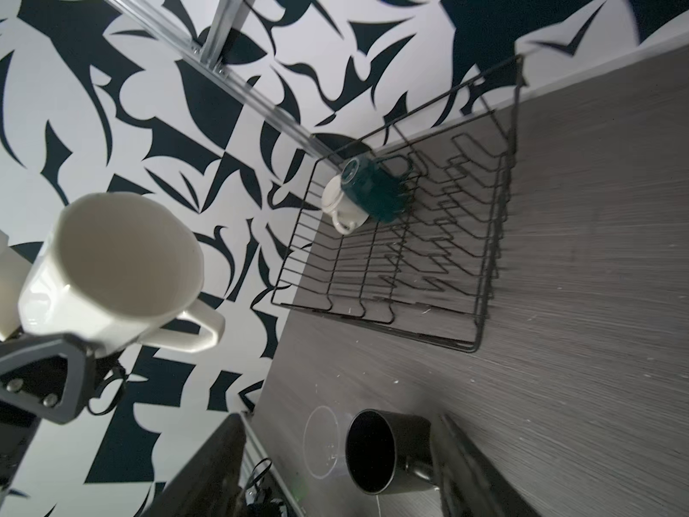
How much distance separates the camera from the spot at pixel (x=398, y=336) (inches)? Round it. It's roughly 19 in from the lens.
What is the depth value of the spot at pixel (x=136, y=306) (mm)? Approximately 167 mm.
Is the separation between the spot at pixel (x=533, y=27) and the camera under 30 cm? Nope
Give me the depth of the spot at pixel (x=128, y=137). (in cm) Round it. The spot at pixel (x=128, y=137) sits about 60 cm away.
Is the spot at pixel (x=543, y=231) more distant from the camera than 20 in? Nope
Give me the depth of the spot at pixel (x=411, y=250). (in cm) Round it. Estimated at 49 cm.
